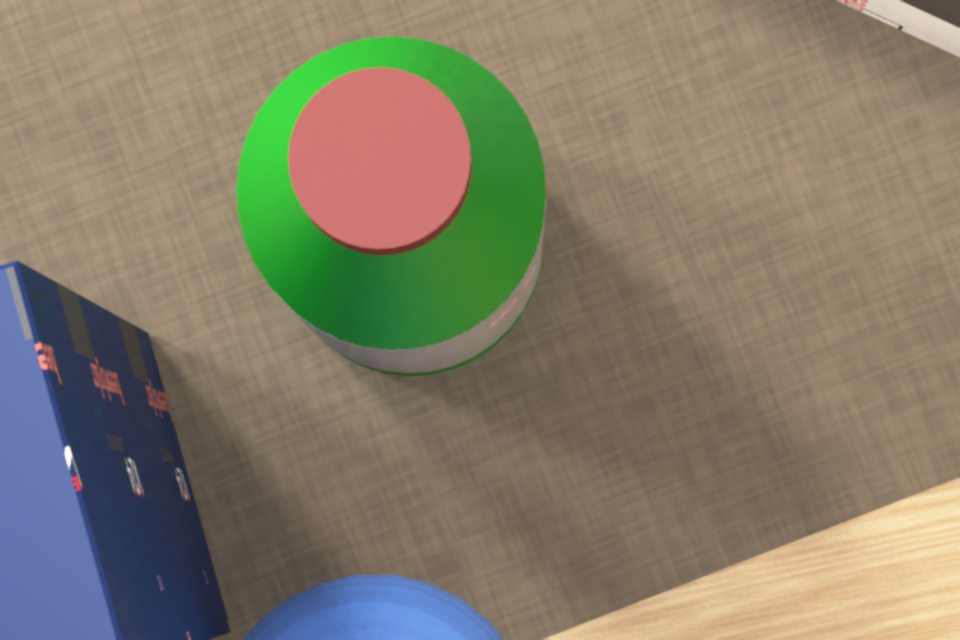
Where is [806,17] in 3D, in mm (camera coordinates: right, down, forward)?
(70, -65, 733)

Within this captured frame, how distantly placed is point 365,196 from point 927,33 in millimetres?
202

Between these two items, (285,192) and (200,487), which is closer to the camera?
(285,192)

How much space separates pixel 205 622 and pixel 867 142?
178 mm

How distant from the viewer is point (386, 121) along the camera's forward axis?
0.56 meters

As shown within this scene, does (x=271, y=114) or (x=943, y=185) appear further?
(x=943, y=185)

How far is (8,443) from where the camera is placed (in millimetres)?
536

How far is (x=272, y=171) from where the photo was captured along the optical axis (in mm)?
595

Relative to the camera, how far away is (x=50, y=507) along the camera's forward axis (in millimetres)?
535

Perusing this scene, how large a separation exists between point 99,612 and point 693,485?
8.64 inches

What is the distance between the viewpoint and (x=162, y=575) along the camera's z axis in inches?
24.41

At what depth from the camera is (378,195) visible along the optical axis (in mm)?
560

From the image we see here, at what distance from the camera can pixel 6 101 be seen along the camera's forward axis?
0.73 m

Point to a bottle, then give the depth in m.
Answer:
[396, 203], 0.560 m

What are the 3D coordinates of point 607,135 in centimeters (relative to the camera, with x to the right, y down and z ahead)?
(2.7, -4.0, 73.2)

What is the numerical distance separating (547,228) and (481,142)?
0.14 m

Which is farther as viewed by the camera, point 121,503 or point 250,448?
point 250,448

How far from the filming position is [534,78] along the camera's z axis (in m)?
0.73
